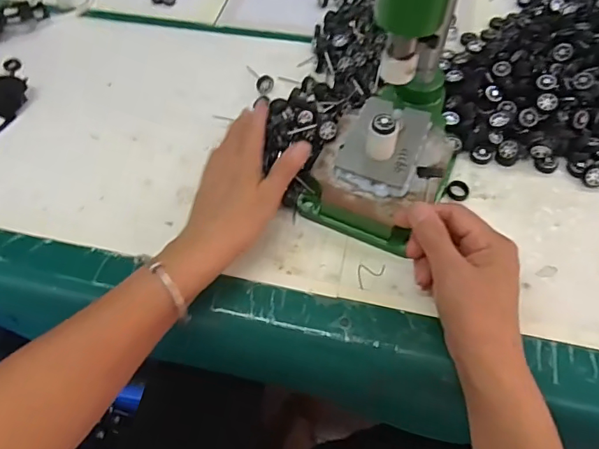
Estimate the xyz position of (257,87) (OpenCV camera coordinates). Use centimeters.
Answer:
(-4.7, -15.2, 52.2)

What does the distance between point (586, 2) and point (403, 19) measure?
369 mm

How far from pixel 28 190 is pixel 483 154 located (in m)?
0.442

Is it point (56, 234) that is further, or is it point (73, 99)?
point (73, 99)

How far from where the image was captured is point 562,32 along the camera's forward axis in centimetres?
51.2

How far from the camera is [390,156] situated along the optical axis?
42.7 cm

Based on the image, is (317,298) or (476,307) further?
(317,298)

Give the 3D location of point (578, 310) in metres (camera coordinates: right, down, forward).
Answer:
(0.220, 0.067, 0.398)

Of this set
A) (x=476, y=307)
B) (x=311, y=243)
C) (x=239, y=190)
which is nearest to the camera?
(x=476, y=307)

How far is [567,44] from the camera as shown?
49.3cm

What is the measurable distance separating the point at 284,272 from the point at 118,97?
0.290m

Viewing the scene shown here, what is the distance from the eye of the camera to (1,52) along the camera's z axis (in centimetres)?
56.5

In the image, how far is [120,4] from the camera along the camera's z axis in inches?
24.45

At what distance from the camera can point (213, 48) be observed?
57.2 centimetres

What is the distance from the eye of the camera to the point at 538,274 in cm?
41.5

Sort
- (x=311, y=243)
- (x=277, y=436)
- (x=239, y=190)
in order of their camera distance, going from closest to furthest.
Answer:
(x=239, y=190)
(x=311, y=243)
(x=277, y=436)

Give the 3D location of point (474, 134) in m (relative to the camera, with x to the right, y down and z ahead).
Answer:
(0.168, -0.088, 0.469)

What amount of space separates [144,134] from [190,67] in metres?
0.114

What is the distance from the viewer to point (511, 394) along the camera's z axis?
0.319 m

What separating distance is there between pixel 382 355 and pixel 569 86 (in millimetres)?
402

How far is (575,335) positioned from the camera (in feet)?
1.270

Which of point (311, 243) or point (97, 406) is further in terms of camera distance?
point (311, 243)

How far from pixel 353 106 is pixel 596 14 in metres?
0.282
